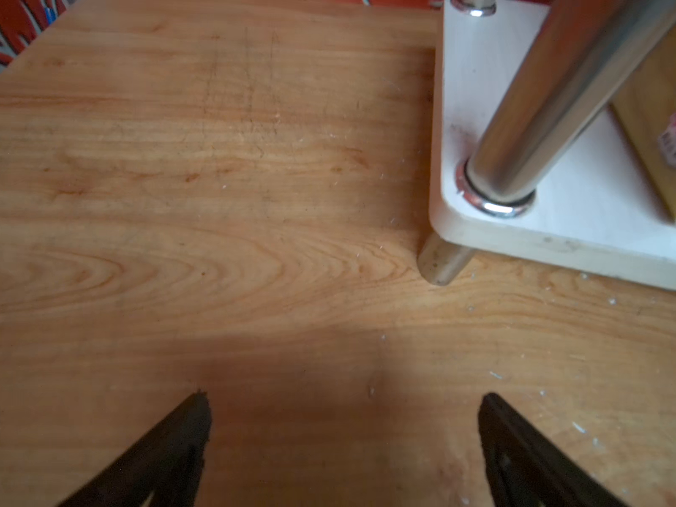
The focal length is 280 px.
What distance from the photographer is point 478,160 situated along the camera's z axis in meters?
0.097

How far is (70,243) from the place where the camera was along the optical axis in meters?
0.158

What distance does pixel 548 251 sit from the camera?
0.106m

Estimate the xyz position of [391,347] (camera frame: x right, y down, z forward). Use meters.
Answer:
(0.026, 0.043, 0.141)

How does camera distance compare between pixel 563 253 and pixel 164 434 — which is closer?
pixel 164 434

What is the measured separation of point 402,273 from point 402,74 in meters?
0.194

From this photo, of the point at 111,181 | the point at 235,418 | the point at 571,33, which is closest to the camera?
the point at 571,33

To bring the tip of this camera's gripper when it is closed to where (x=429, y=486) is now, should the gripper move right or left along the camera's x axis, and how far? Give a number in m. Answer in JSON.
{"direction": "right", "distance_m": 0.036}

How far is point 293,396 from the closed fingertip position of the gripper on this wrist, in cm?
3.9

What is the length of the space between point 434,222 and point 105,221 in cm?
18.2

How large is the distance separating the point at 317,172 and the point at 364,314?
0.098 metres

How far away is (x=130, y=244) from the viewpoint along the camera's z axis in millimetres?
159

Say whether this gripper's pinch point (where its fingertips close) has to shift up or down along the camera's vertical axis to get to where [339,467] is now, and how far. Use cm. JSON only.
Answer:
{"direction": "down", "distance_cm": 3.3}

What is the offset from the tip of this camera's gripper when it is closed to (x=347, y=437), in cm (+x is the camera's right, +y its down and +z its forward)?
(0.3, 2.5, 2.5)

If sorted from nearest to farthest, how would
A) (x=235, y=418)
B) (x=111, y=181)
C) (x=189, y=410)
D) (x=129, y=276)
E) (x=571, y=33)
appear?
(x=571, y=33) → (x=189, y=410) → (x=235, y=418) → (x=129, y=276) → (x=111, y=181)

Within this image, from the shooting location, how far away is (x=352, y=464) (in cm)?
11.7

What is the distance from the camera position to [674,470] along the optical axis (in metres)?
0.123

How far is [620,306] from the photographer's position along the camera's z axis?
15.9cm

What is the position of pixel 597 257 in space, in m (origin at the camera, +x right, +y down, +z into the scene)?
(0.095, 0.001, 0.103)

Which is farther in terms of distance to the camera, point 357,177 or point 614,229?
point 357,177

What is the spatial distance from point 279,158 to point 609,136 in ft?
0.582

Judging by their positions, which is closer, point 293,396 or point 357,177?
point 293,396

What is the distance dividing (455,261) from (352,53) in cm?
23.4

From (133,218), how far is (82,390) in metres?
0.087

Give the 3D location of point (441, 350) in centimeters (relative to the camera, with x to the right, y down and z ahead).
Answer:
(5.1, 4.5, 14.1)

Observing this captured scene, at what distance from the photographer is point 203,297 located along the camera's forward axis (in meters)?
0.147

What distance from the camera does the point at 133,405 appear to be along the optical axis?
0.123 meters
